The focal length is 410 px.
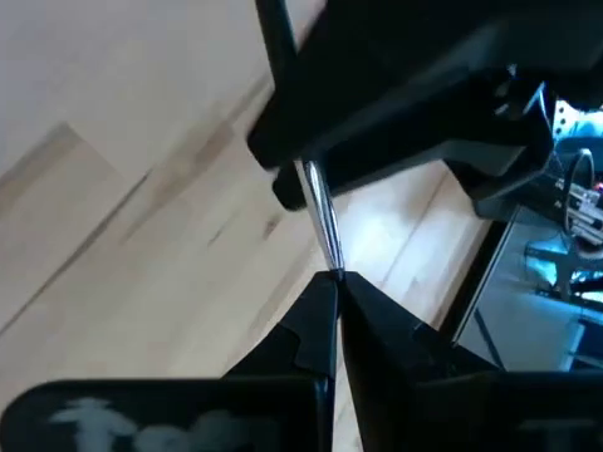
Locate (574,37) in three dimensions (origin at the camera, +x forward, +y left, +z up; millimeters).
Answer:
(78, -53, 37)

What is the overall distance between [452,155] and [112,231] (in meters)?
0.164

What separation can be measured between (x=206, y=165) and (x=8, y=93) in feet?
0.318

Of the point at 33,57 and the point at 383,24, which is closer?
the point at 383,24

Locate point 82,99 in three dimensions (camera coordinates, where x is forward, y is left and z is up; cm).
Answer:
(18.8, 10.1, 5.8)

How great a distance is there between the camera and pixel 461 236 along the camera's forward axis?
47.0 centimetres

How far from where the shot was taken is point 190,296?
0.243 meters

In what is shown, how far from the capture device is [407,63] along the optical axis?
0.272 ft

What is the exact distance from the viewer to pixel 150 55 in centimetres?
20.5

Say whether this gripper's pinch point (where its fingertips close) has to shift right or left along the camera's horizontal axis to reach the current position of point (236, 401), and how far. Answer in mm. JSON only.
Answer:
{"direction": "left", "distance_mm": 17}

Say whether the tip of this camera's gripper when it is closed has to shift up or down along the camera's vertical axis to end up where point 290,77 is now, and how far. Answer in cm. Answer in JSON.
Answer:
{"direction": "up", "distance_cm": 5.3}

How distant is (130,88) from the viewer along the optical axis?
7.90 inches

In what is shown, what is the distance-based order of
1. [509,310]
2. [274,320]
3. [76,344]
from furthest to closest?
[509,310] > [274,320] > [76,344]

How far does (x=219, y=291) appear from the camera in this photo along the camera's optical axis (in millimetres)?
257

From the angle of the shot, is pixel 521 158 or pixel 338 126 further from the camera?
pixel 521 158

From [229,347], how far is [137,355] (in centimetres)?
6.1

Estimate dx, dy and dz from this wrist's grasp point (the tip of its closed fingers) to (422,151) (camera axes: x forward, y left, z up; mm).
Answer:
(21, -27, 42)

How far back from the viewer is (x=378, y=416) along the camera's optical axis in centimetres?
7.4

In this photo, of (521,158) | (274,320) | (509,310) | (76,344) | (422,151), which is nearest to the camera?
(422,151)

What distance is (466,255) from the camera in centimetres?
48.9

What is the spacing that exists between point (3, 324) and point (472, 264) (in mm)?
468

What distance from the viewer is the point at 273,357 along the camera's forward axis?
0.209ft

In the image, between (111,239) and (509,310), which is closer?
(111,239)

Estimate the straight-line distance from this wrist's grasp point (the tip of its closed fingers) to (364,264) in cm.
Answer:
24.9

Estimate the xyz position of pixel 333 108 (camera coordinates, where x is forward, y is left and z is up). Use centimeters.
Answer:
(9.1, -0.7, 2.6)

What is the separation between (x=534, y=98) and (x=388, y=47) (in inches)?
3.10

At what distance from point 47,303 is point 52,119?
0.277 ft
